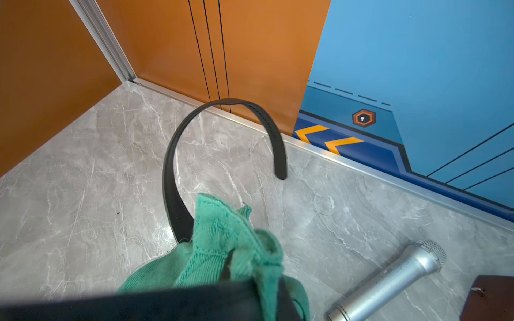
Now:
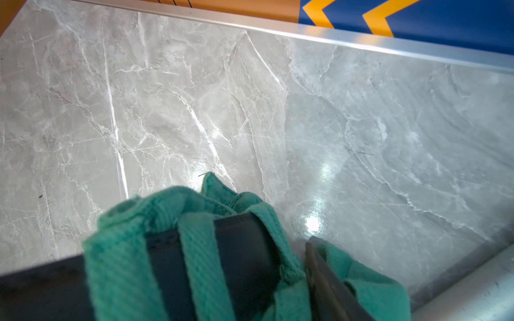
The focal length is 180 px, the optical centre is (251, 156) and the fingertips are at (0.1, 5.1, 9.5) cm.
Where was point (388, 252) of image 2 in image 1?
[333, 270]
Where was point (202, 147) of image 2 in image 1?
[234, 197]
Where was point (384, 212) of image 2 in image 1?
[332, 247]
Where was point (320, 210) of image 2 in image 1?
[299, 243]
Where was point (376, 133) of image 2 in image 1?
[329, 204]
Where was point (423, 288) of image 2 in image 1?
[349, 290]
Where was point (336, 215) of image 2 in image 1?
[307, 246]
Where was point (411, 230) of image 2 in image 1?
[345, 258]
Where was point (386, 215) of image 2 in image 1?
[333, 249]
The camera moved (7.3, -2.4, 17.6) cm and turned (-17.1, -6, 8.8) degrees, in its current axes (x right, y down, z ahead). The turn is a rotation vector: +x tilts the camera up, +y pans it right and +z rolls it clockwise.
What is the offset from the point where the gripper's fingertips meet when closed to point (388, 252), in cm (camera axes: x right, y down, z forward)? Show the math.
Match in image 1: (333, 270)
Lens distortion: small, but non-square pixels can throw off triangulation
Depth by eye ≈ 17.8 cm
Right of the camera ≈ 13.5 cm
Down from the camera ≈ 8.9 cm
Offset = (right, down, depth) − fingertips = (13.5, 8.9, 17.8) − (0.1, 5.1, 9.5) = (13.4, 3.8, 8.3) cm
Between the fingers? no
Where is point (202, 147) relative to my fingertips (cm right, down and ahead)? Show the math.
Match in image 1: (234, 197)
Lens distortion: small
Corrected for the turn = (234, 197) rotated by (17.1, 6, -8.8) degrees = (255, 143)
Parallax in x = 255 − 202 = 53 px
Pixels from centre = 255 − 251 = 4 px
Depth = (focal length × move right − pixels from centre × move ahead) / parallax = (180 × 7.3 − 4 × 17.6) / 53 = (1314 − 70.4) / 53 = 1243.6 / 53 = 23.5 cm
Right of the camera = (x − centre x) × depth / focal length = (202 − 251) × 23.5 / 180 = -6.4 cm
Down from the camera = (y − centre y) × depth / focal length = (147 − 156) × 23.5 / 180 = -1.2 cm
Offset = (right, down, depth) − fingertips = (-6.4, -1.2, 23.5) − (0.1, 5.1, 9.5) = (-6.5, -6.3, 14.0) cm
Between the fingers? no
